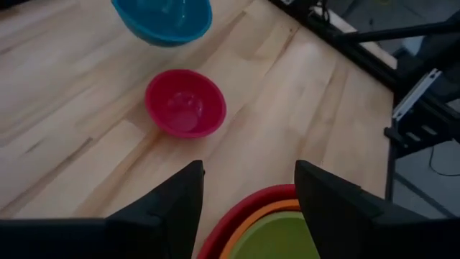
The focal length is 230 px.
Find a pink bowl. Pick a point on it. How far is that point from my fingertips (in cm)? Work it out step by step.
Where the fingertips would meet: pixel (253, 172), depth ≈ 11.0 cm
Pink bowl: pixel (184, 97), depth ≈ 37.1 cm
Forward = object depth - fingertip depth = 37.1 - 11.0 = 26.1 cm
Right of the fingertips ≈ -8.5 cm
Down from the fingertips ≈ -7.4 cm
Total distance = √(forward² + right² + down²) = √(26.1² + (-8.5)² + (-7.4)²) = 28.4 cm
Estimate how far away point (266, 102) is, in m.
0.461
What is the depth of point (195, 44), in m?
0.464
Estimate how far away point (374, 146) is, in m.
0.518
